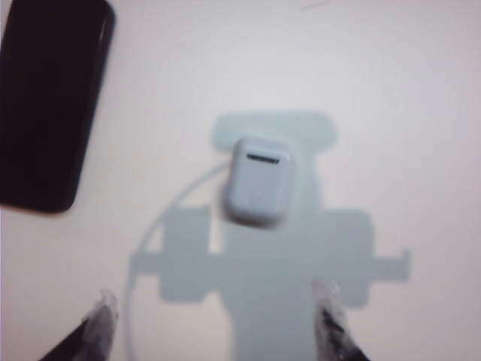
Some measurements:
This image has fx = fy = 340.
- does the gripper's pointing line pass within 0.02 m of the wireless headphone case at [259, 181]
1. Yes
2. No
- 2
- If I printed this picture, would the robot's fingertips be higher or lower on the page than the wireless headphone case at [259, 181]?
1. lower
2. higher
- 1
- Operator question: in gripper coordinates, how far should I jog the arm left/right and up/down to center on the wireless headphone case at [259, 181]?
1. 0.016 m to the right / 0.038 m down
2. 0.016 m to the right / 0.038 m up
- 1
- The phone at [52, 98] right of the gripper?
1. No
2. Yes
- 1
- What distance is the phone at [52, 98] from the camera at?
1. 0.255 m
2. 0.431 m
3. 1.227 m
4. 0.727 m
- 1
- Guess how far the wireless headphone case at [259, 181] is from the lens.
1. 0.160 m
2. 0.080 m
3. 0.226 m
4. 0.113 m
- 3
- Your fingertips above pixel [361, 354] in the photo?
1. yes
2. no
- 1
